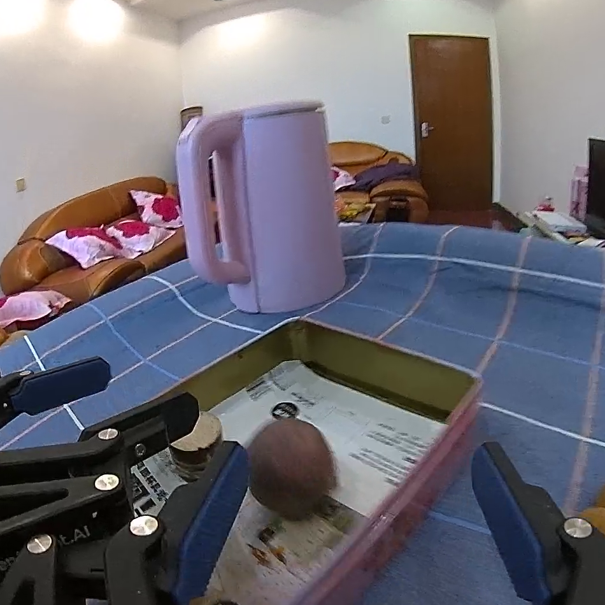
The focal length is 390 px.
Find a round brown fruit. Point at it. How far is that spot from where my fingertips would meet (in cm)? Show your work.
Where the fingertips would meet: at (361, 452), depth ≈ 12.9 cm
Round brown fruit: at (291, 469), depth ≈ 17.1 cm
Ahead = object depth − fingertip depth = 17.1 − 12.9 = 4.2 cm
Right of the fingertips ≈ -3.1 cm
Down from the fingertips ≈ 2.1 cm
Straight-line distance = √(ahead² + right² + down²) = √(4.2² + (-3.1)² + 2.1²) = 5.6 cm
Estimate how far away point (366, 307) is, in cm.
39.4
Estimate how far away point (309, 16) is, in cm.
308.8
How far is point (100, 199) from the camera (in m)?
2.281
